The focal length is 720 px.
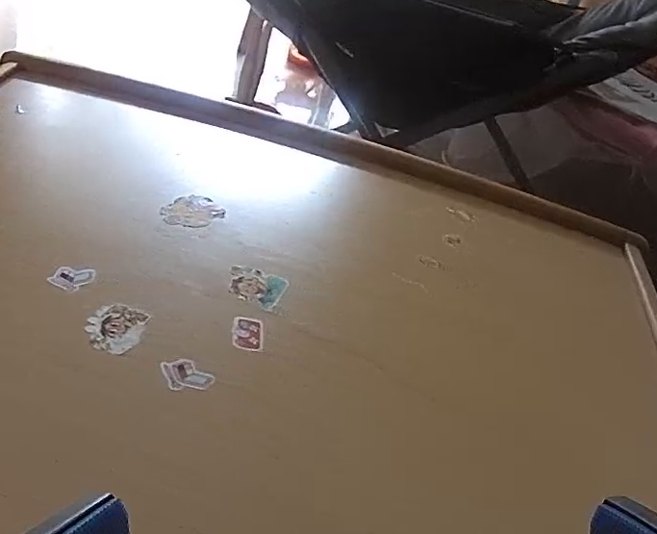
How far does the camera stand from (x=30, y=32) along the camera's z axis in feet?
5.846

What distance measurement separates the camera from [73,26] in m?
1.878

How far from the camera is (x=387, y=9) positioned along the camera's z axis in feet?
3.050

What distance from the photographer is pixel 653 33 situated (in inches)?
33.42

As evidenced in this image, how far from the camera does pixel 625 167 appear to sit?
1.388 m

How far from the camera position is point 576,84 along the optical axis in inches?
36.07
